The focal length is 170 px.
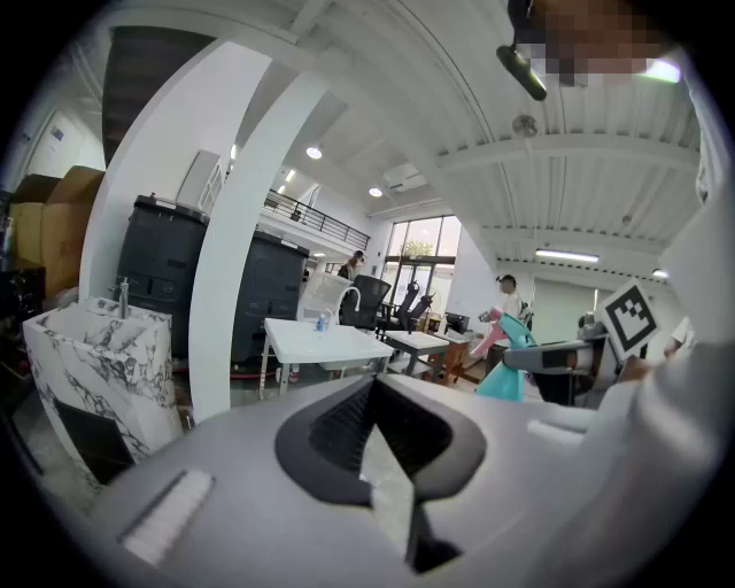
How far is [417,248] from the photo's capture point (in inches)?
260.59

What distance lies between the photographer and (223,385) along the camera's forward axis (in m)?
0.700

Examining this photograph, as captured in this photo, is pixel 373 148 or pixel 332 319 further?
pixel 373 148

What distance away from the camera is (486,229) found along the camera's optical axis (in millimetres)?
2942

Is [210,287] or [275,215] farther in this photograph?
[275,215]

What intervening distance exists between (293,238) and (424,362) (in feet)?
19.945

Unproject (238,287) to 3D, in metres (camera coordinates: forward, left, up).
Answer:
(0.714, 0.635, 0.025)

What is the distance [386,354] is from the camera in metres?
1.069

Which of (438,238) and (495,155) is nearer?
(495,155)

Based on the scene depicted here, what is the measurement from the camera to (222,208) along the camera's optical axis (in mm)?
588

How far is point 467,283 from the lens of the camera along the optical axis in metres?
4.865

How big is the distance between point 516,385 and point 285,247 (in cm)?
131.7

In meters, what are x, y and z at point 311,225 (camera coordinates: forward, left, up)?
(6.289, 2.280, 2.621)

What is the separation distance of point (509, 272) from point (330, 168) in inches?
271.12

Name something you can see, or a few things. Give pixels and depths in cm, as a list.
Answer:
- spray bottle (502, 376): 18.4 cm

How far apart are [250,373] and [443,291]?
18.525 ft

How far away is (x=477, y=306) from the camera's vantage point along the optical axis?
454.1cm

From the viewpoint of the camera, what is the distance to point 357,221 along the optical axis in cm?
749.5
